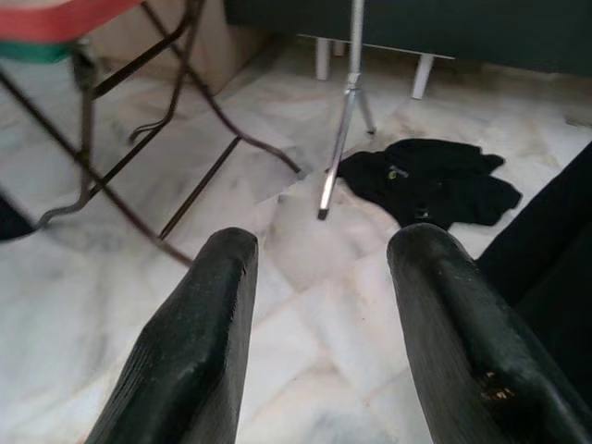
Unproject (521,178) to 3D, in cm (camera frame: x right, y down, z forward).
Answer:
(65.5, -12.5, 110.4)

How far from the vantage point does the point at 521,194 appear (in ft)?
3.400

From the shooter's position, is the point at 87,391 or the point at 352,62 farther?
the point at 352,62

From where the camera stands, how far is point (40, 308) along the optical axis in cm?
84.7

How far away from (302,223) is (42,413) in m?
0.684

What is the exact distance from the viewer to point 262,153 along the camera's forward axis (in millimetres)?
1199

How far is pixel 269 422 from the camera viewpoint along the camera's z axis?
0.691 m

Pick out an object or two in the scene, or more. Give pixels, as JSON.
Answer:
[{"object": "black cloth", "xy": [425, 180]}]

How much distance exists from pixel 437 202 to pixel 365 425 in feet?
1.947

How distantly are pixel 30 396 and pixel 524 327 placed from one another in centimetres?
94.2

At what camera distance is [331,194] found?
3.318ft

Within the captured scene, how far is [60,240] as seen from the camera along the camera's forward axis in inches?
37.94

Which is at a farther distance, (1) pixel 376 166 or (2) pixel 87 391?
(1) pixel 376 166

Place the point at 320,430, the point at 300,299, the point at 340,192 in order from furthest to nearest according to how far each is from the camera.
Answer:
the point at 340,192 → the point at 300,299 → the point at 320,430

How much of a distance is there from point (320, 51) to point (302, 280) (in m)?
0.935

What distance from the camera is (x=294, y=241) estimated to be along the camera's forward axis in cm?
96.4

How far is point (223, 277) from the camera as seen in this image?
72mm

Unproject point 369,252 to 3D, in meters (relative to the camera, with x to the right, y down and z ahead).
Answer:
(0.176, 0.077, 0.943)
